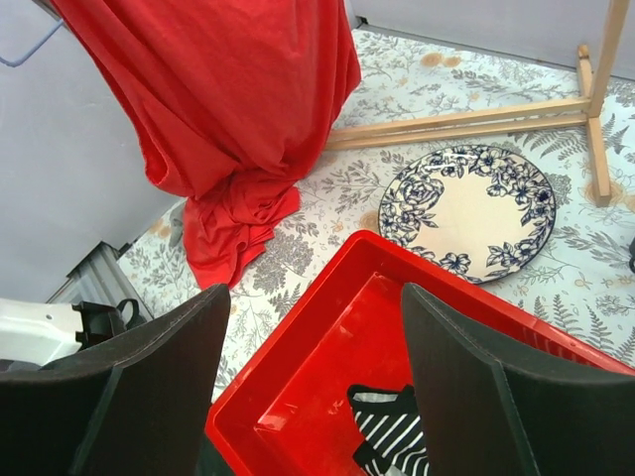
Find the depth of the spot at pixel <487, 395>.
About 7.3 centimeters
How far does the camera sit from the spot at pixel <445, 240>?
About 50.5 centimeters
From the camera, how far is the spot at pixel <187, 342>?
About 10.1 centimeters
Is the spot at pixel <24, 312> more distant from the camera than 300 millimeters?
Yes
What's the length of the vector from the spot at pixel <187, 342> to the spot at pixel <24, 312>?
About 43.9 centimeters
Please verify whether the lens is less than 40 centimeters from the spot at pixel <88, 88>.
No
